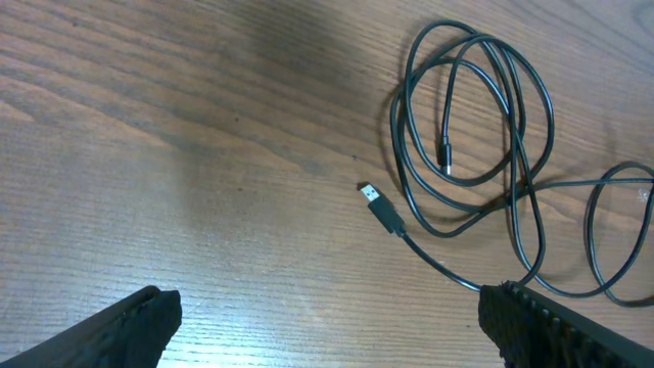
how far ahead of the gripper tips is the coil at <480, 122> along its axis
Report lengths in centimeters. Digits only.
22.3
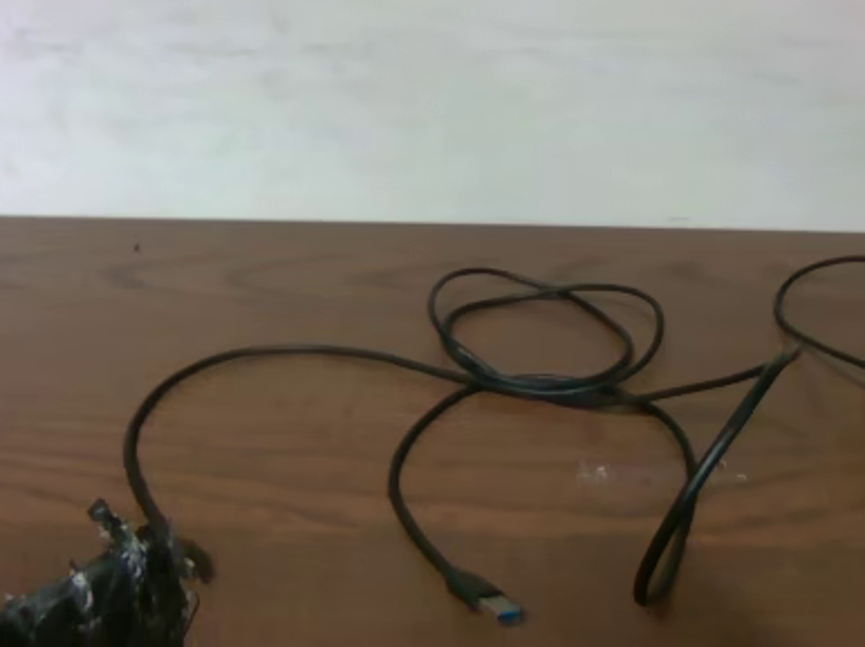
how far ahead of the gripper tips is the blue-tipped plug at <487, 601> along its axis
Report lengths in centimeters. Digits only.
14.6
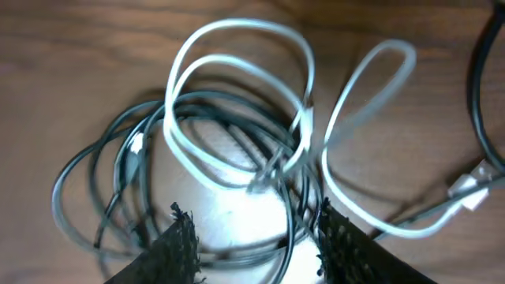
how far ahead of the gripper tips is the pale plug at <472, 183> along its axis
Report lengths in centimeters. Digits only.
5.4
